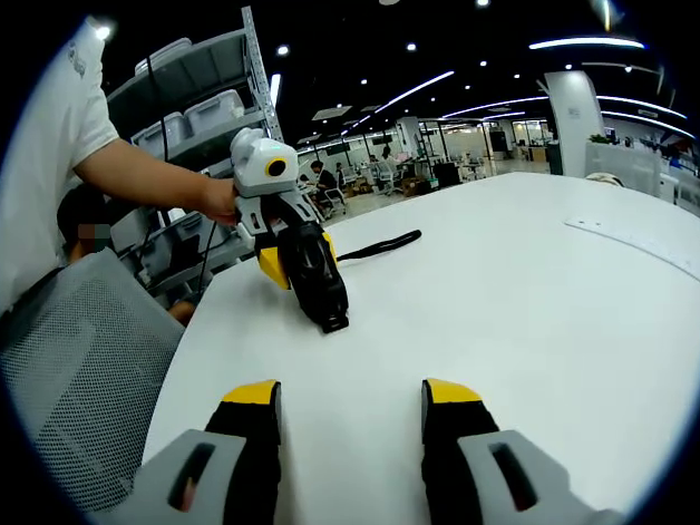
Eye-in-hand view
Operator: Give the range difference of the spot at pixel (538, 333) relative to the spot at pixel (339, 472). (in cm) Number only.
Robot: 3.6
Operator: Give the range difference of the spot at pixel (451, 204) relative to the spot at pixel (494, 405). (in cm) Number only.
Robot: 39.1
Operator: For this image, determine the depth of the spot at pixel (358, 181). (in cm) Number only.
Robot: 570.4
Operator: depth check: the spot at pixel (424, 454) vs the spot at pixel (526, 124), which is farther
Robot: spot at pixel (526, 124)
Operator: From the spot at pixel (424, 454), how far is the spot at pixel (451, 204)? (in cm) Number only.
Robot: 49.8
